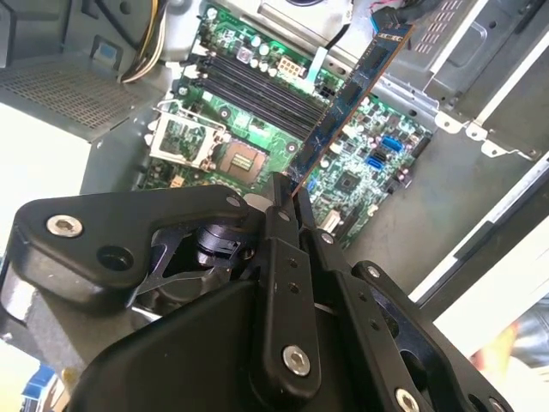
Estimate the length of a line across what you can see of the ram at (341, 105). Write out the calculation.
Physical span: about 7.6 cm
Opposite edges: (291, 177), (399, 26)
Span in the image = sqrt((399 - 291)^2 + (177 - 26)^2) = 186 px
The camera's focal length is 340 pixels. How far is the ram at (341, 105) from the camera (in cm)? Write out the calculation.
Distance from the camera = focal length * physical span / span in the image = 340 * 7.6 / 186 = 13.9 cm
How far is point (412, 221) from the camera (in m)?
0.320
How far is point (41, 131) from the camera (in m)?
0.197
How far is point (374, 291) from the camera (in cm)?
10.7
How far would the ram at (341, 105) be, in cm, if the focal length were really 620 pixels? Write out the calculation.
Distance from the camera = focal length * physical span / span in the image = 620 * 7.6 / 186 = 25.3 cm
